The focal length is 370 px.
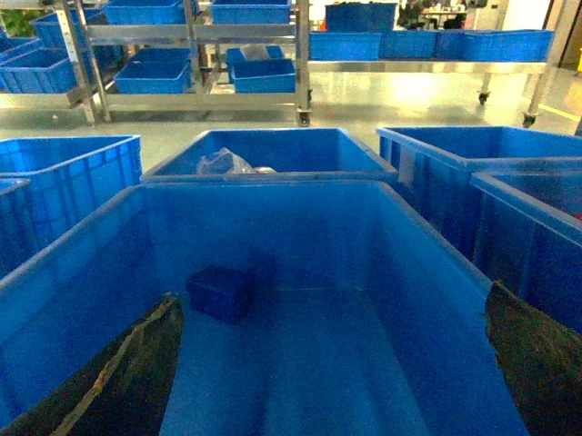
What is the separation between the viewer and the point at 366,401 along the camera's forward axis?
347mm

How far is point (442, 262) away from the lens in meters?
0.275

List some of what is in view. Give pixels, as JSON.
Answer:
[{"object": "blue bin", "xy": [301, 227]}]

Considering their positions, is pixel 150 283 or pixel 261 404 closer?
pixel 261 404

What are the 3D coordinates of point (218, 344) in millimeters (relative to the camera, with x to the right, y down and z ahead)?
(-92, 135, 418)

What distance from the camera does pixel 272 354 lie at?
1.320 feet

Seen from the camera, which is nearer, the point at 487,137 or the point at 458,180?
the point at 458,180

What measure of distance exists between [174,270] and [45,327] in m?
0.229

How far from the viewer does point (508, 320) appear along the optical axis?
90mm

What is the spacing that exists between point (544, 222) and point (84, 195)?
69.0 centimetres

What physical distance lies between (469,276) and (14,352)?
299 mm

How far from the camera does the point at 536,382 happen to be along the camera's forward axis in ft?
0.261

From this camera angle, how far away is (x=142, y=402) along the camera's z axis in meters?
0.077

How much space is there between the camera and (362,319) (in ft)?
1.471

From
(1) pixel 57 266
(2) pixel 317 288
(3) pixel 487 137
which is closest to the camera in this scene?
(1) pixel 57 266

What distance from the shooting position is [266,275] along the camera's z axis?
502 mm

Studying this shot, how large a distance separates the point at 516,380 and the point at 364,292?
0.413 meters

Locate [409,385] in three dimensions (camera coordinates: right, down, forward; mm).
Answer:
(106, 155, 355)
